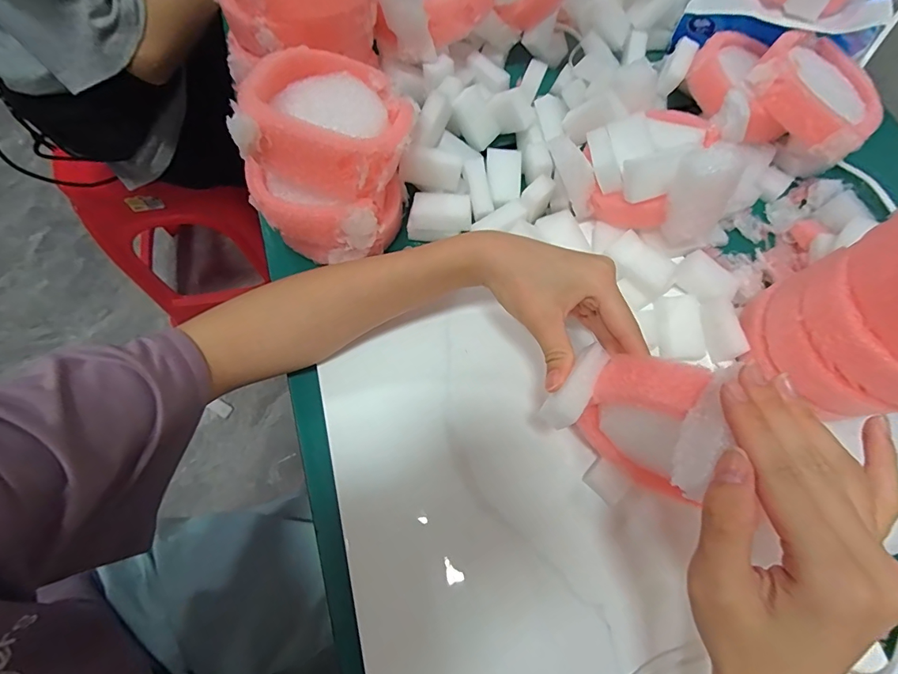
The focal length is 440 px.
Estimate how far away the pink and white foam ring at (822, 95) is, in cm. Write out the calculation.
Edges: (787, 31), (838, 160)
Actual size ≈ 11.0 cm
Apparent size = √((838 − 787)² + (160 − 31)²) = 139 px
Distance = focal length × actual size ÷ apparent size = 440 × 11.0 ÷ 139 = 34.8 cm
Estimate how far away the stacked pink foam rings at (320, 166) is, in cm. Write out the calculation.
Edges: (320, 50), (320, 264)
Actual size ≈ 15.1 cm
Apparent size = 264 − 50 = 214 px
Distance = focal length × actual size ÷ apparent size = 440 × 15.1 ÷ 214 = 31.0 cm
